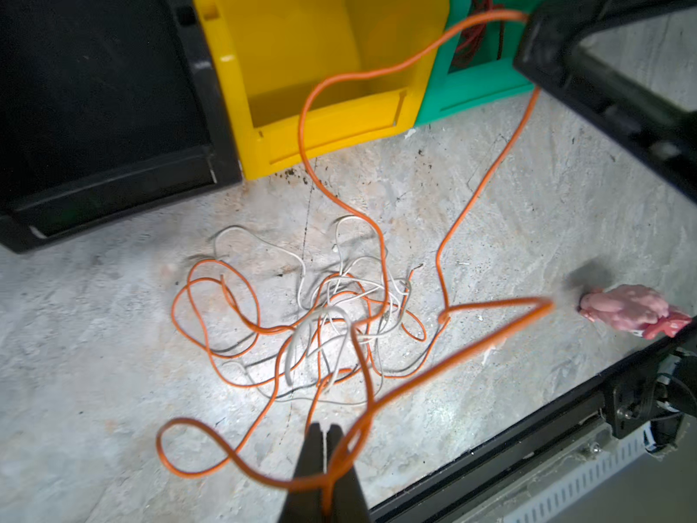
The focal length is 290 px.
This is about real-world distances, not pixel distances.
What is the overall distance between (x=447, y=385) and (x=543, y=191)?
19.5cm

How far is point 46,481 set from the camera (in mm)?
167

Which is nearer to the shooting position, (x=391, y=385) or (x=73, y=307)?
(x=73, y=307)

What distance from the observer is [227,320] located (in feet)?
0.662

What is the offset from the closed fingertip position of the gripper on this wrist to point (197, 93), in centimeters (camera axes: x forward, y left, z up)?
(3.0, 5.5, 12.1)

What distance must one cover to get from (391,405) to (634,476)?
1.216 feet

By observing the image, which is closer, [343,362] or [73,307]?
[73,307]

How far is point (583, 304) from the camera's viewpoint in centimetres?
33.0

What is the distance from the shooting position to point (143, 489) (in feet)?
0.621

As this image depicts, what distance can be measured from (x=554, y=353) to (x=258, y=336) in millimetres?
309

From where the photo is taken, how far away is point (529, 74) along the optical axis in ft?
0.325

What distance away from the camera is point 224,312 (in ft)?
0.658

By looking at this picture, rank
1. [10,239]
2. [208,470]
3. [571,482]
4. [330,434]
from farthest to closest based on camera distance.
[571,482]
[208,470]
[10,239]
[330,434]

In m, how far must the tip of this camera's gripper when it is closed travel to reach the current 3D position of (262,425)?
0.152

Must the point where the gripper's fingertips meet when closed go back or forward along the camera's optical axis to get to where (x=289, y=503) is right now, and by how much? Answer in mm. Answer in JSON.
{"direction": "back", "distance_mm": 32}

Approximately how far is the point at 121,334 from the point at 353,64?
0.236 metres

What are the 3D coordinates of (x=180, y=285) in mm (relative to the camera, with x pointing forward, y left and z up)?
(188, 115, -15)

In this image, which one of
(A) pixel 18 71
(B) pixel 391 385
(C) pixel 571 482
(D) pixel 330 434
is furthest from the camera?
(C) pixel 571 482

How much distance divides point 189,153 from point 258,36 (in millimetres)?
100

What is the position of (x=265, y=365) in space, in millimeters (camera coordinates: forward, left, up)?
(215, 63, -74)

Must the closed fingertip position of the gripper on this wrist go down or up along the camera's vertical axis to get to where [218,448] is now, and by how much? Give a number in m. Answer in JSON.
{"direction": "down", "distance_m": 0.077}

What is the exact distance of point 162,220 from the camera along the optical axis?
0.595ft

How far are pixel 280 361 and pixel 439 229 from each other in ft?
0.547

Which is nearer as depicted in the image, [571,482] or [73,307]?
[73,307]

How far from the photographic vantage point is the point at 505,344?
0.303 metres

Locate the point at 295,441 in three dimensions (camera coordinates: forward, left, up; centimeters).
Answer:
(22.9, 4.4, -13.5)

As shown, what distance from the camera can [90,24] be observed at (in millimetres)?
157
